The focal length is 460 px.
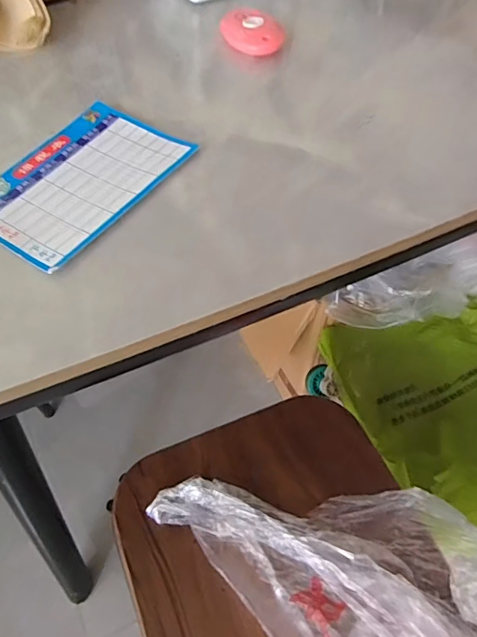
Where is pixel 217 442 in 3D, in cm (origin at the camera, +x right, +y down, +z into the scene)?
(-2.3, 12.9, 48.5)

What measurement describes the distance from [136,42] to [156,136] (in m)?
0.10

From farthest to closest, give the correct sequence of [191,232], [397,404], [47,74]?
1. [397,404]
2. [47,74]
3. [191,232]

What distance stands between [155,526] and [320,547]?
0.15 meters

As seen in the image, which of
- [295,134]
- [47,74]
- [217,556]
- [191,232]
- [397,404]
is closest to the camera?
[191,232]

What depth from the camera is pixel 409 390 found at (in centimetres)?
64.1

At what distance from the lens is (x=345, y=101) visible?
0.26 meters

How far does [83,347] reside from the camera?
17.2 centimetres

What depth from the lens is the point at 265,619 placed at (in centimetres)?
36.0

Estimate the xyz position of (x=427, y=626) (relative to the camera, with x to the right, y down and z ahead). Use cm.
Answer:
(13.5, 22.1, 35.2)

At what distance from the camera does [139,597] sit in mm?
404

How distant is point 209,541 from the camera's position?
413mm

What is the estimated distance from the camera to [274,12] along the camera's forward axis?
0.32 m

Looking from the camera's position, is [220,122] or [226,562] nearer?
[220,122]

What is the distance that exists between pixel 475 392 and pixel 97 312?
573mm

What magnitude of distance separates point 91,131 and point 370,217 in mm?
153

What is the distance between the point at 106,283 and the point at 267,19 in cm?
21.8

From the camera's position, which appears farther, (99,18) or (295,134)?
(99,18)

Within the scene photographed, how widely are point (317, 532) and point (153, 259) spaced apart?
0.33 m

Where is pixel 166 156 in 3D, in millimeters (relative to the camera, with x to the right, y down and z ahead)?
(-37, -82, 232)

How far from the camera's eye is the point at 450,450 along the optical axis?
58.4cm

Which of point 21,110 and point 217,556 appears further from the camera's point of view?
point 217,556

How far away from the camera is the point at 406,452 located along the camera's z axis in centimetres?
59.1
